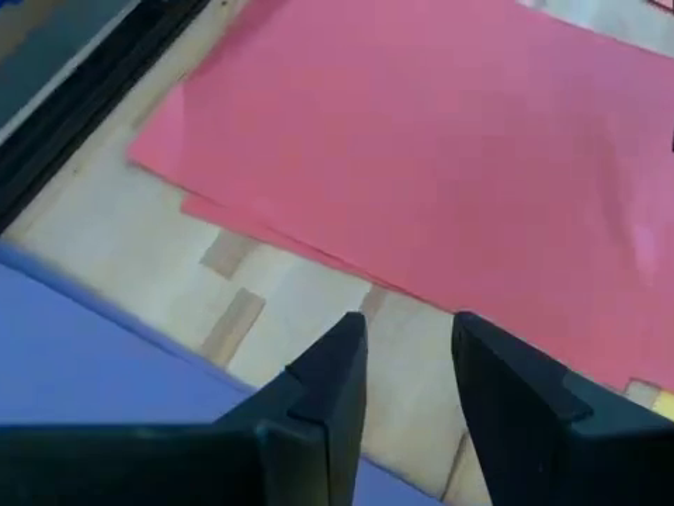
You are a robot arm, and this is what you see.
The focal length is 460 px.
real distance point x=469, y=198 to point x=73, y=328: 0.22m
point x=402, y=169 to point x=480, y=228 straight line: 0.06m
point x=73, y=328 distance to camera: 0.23m
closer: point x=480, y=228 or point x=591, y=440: point x=591, y=440
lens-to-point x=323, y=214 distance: 0.26m
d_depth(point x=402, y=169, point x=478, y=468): 0.05m
